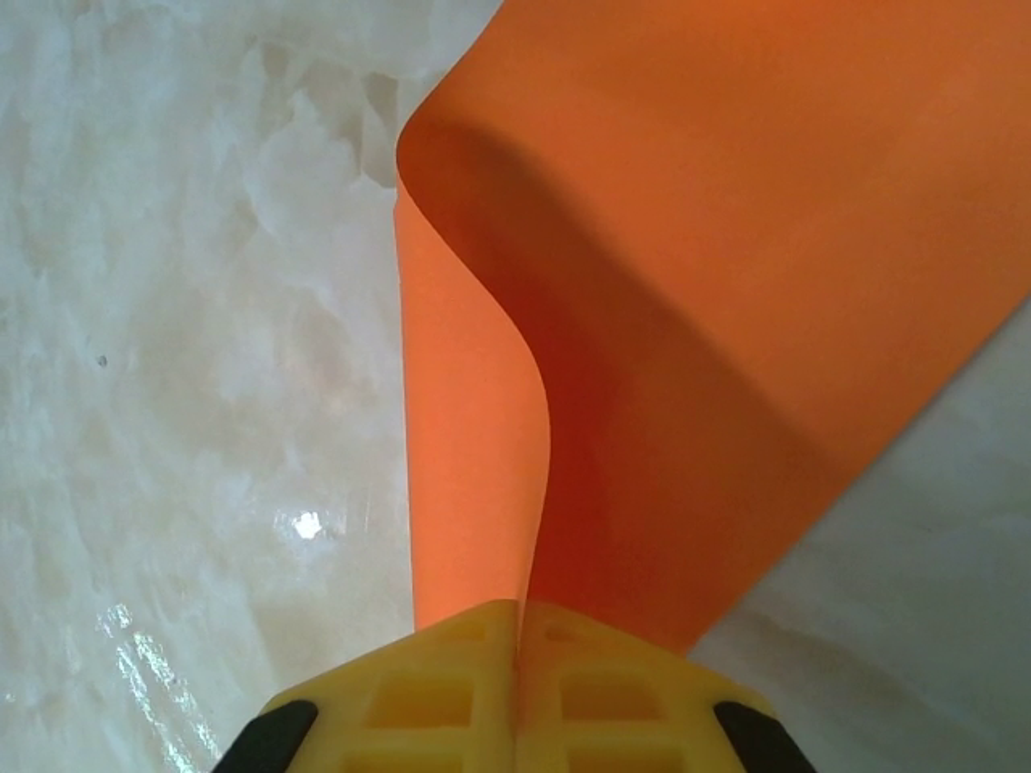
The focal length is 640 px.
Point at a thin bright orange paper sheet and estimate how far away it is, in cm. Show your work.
Pixel: (711, 237)
Opposite edges: (403, 324), (999, 324)
Span in the image = 999 − 403 = 596 px
Actual span ≈ 9.6 cm
Distance from the camera = focal length × actual span ÷ span in the image = 640 × 9.6 ÷ 596 = 10.3 cm
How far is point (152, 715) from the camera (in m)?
0.17
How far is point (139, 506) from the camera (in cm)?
17.4
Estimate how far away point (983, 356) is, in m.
0.08
